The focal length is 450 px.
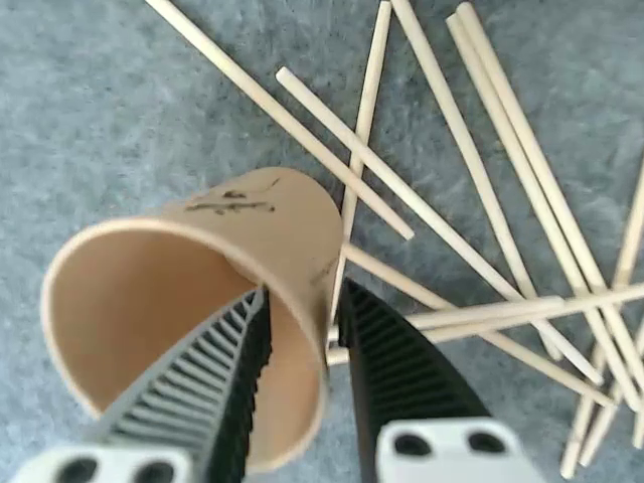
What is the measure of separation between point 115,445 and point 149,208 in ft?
0.429

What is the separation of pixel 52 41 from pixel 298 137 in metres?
0.103

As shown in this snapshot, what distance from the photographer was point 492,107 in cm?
18.2

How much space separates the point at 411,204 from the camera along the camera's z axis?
19.1 centimetres

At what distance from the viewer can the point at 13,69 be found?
7.12 inches

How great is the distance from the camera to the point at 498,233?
194 millimetres

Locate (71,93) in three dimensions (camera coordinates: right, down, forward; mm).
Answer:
(-100, -60, 183)

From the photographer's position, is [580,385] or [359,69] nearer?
[359,69]

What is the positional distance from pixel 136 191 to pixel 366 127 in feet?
0.327

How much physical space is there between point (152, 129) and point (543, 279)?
0.584 feet

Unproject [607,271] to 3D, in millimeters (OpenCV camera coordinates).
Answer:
(124, 13, 198)

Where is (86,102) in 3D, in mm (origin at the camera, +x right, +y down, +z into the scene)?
(-95, -56, 184)

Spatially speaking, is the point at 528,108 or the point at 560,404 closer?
the point at 528,108

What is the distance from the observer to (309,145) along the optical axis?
184 millimetres

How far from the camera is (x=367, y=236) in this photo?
19.6cm

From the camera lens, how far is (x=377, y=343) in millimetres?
106

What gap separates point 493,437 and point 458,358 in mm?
138

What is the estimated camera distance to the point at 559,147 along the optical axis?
18.7cm

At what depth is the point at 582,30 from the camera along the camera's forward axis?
0.580 feet

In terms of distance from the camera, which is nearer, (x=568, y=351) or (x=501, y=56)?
(x=501, y=56)
